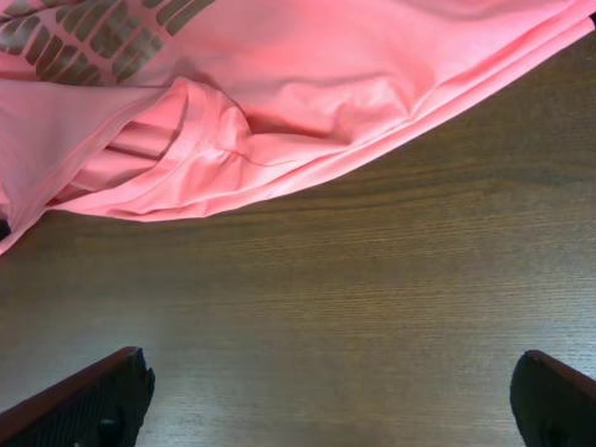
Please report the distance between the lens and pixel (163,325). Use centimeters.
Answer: 38.6 cm
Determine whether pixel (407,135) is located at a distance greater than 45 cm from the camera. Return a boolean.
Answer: false
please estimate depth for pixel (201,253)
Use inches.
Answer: 14.4 in
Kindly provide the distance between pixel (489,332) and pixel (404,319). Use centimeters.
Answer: 6.4 cm
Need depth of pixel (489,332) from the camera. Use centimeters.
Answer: 29.1 cm
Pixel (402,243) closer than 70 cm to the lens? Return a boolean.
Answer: true
